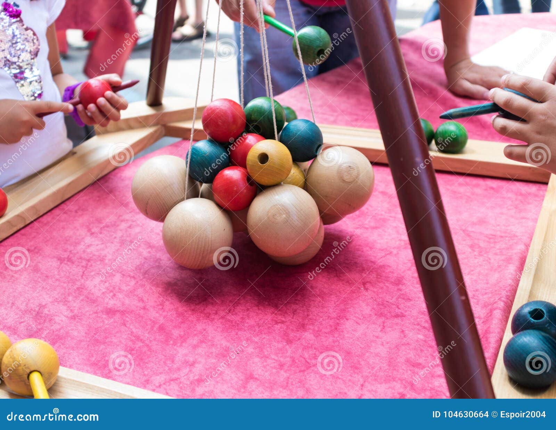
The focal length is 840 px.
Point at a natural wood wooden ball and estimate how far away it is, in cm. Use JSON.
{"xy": [283, 220], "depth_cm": 86.8}
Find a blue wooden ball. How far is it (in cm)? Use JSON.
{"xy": [302, 139], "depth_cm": 92.1}
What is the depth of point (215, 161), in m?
0.916
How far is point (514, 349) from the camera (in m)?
0.790
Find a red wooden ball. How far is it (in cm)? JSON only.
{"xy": [223, 120], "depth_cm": 91.3}
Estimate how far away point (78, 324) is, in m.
0.872
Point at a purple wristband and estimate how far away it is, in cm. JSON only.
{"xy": [69, 98], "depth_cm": 118.8}
